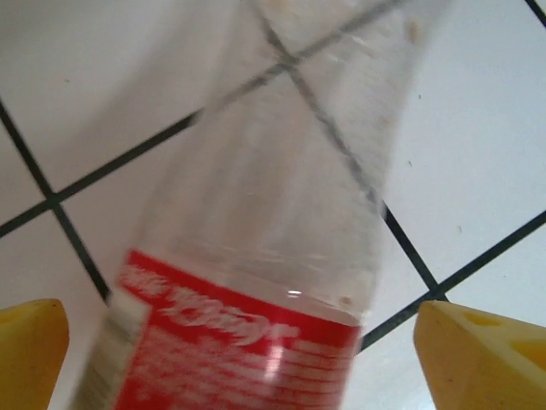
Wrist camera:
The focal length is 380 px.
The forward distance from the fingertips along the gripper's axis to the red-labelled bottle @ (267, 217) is 48 millimetres.
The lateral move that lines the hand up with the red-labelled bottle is 10 millimetres to the right.
